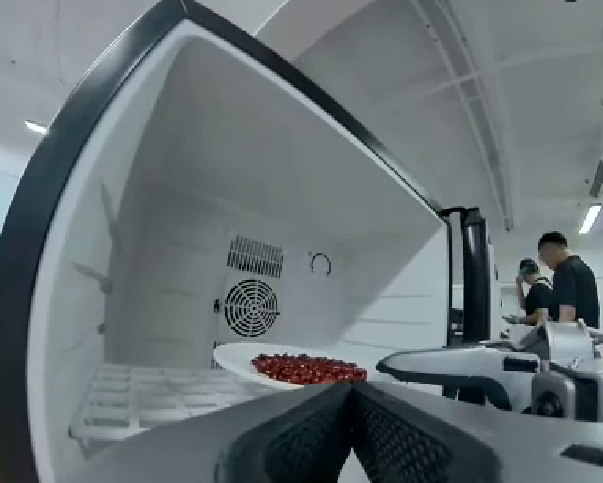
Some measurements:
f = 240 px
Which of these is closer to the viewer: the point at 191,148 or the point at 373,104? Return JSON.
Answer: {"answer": "point at 191,148"}
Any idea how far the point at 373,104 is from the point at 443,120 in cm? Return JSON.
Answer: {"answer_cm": 84.9}
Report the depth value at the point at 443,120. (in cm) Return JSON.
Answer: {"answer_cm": 237.4}
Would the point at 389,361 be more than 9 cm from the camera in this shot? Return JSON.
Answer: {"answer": true}
